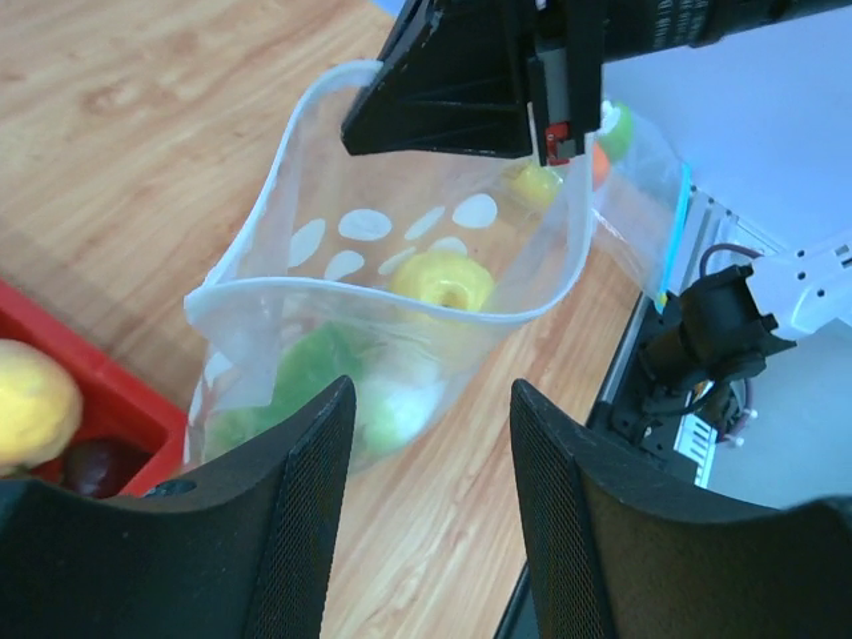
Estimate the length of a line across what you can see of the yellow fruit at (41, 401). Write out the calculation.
Real size ≈ 6.6 cm
Opposite edges: (41, 353), (41, 462)
Size in pixels = 462 − 353 = 109 px
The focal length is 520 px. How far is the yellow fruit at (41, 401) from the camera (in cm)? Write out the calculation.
Depth = focal length × real size / size in pixels = 520 × 6.6 / 109 = 31.5 cm
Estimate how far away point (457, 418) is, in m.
0.46
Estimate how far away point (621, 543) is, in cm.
6.2
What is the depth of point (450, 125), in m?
0.21
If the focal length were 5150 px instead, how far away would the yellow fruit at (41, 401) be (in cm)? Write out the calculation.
Depth = focal length × real size / size in pixels = 5150 × 6.6 / 109 = 311.8 cm
